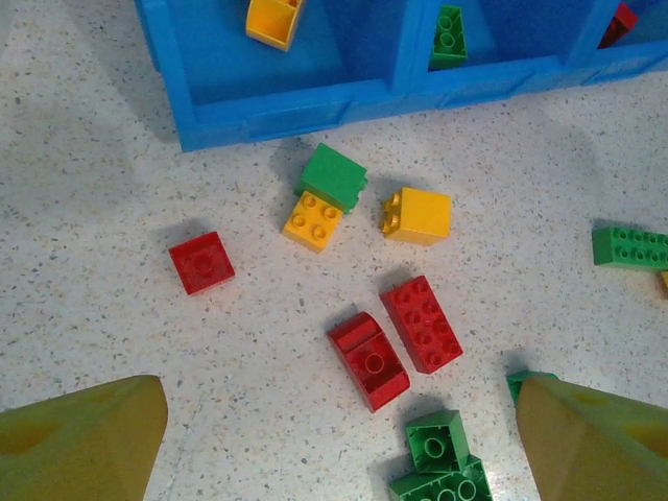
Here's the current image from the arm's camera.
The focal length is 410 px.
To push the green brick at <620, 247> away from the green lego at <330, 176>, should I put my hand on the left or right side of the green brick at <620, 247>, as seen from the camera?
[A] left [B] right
[A]
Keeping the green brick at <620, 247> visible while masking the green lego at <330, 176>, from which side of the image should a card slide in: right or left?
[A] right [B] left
[B]
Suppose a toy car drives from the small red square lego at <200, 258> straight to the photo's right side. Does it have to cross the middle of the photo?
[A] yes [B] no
[A]
